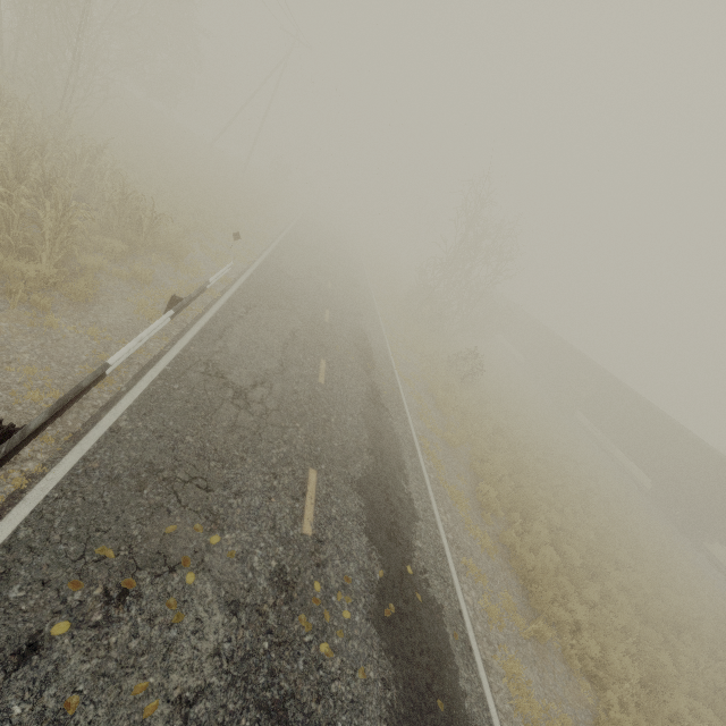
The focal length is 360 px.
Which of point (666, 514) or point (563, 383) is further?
point (563, 383)

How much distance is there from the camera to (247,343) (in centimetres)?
1012

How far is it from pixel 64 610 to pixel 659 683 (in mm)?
13231

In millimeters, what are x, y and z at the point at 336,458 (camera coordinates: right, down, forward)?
(-607, 2183, 8266)

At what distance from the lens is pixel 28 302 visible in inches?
275

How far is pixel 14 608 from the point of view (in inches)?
140

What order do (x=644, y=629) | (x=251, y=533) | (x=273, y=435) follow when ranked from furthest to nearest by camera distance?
(x=644, y=629), (x=273, y=435), (x=251, y=533)

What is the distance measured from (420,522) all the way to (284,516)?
3616 millimetres

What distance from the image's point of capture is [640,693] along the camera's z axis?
27.4ft

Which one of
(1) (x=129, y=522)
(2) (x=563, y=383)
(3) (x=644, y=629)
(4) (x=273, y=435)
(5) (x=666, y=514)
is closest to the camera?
(1) (x=129, y=522)

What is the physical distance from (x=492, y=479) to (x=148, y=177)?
19.7m

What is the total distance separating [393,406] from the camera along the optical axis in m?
12.6

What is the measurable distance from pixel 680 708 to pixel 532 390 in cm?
2723

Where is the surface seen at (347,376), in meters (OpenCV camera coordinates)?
(-0.51, 0.44, 12.18)

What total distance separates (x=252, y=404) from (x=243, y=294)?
592cm

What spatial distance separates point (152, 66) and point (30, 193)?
1231 inches

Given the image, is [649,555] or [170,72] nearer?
[649,555]

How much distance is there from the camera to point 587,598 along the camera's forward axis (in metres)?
10.2

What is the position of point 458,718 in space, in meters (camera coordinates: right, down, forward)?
(1.39, 5.17, 5.27)

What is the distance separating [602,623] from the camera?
32.7 feet

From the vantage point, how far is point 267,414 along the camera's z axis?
26.5 ft
